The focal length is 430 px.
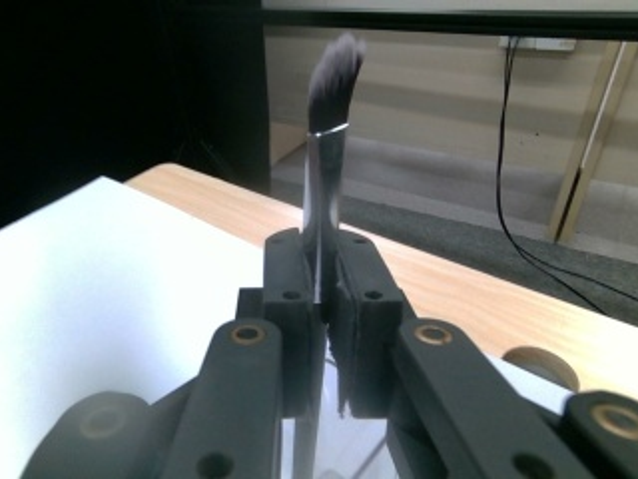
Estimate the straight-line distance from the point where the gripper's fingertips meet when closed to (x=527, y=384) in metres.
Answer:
0.242

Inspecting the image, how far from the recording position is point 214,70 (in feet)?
3.684

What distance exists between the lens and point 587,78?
3.793 feet

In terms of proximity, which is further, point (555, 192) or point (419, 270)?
point (555, 192)

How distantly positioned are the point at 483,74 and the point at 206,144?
2.641ft

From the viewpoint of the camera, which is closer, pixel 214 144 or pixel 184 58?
pixel 184 58

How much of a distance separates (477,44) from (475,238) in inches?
25.12

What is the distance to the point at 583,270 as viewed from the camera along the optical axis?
1.408 meters

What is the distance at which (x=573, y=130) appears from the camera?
124.2 centimetres

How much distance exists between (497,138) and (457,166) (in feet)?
0.954

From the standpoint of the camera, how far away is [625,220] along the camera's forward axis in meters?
1.385

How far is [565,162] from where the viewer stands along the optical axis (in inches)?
51.09

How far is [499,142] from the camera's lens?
1.327 metres

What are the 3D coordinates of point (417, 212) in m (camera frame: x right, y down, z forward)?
(0.375, -0.104, 1.714)

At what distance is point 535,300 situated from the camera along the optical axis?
383 millimetres

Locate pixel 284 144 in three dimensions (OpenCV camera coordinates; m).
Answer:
(-0.162, -0.429, 1.958)

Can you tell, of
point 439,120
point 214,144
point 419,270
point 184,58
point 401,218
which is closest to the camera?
point 419,270

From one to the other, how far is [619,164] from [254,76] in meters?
1.023

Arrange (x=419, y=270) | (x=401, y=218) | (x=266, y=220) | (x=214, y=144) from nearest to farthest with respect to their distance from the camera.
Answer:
(x=419, y=270), (x=266, y=220), (x=214, y=144), (x=401, y=218)

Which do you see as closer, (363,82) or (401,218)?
(363,82)

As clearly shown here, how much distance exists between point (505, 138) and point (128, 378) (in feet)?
4.264

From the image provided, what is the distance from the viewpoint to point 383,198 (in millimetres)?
1814

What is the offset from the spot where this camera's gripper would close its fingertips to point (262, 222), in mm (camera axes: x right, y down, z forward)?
(-64, -26, 382)

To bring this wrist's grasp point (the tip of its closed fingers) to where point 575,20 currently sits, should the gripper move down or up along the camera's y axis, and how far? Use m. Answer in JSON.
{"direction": "up", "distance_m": 0.377}

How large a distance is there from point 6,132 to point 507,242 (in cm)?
146.3

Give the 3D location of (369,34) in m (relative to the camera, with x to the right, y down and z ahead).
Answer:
(0.156, -0.639, 1.369)

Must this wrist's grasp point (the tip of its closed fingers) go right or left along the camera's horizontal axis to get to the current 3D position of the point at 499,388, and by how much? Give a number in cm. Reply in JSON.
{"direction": "right", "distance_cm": 2.5}
